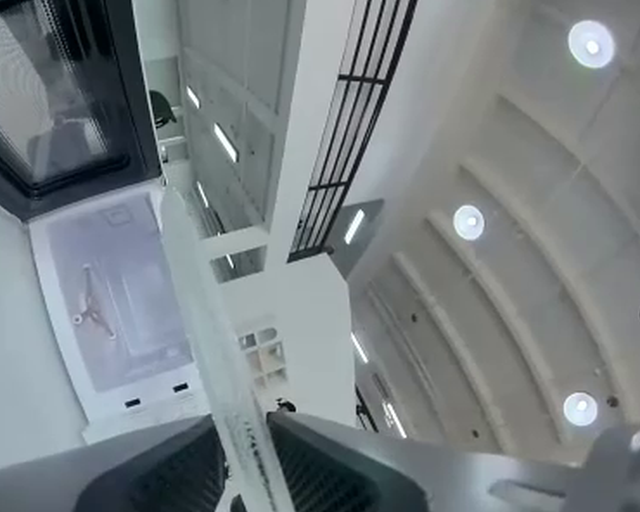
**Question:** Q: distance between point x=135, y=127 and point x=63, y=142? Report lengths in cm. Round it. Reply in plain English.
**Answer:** The segment joining point x=135, y=127 and point x=63, y=142 has a length of 9 cm.

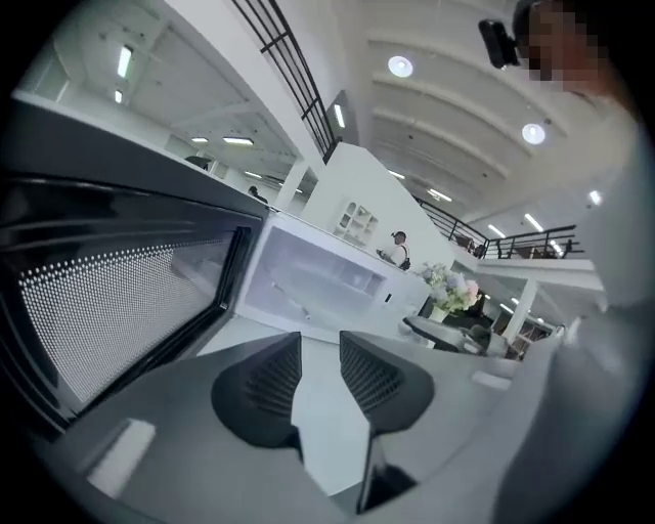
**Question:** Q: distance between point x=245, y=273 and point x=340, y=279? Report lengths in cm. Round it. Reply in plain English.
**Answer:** The segment joining point x=245, y=273 and point x=340, y=279 has a length of 19 cm.

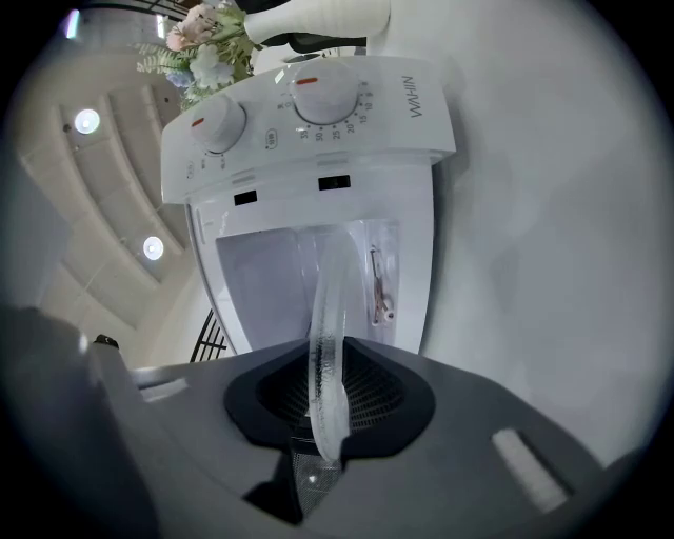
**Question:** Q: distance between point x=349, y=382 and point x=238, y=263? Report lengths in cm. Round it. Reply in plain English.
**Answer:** The segment joining point x=349, y=382 and point x=238, y=263 has a length of 16 cm.

